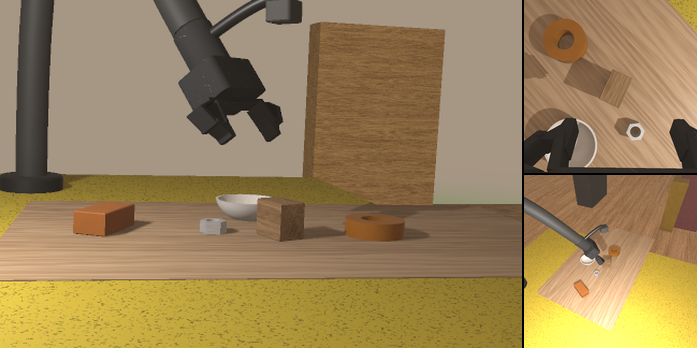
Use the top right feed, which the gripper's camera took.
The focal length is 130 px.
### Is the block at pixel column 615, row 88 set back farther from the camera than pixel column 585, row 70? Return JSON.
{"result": false}

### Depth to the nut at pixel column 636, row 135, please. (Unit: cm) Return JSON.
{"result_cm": 21}

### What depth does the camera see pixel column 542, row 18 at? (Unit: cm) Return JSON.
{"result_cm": 24}

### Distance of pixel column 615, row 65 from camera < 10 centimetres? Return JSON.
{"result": false}

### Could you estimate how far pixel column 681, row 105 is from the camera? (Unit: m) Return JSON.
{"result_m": 0.22}

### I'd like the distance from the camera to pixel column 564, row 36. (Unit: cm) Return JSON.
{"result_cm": 24}

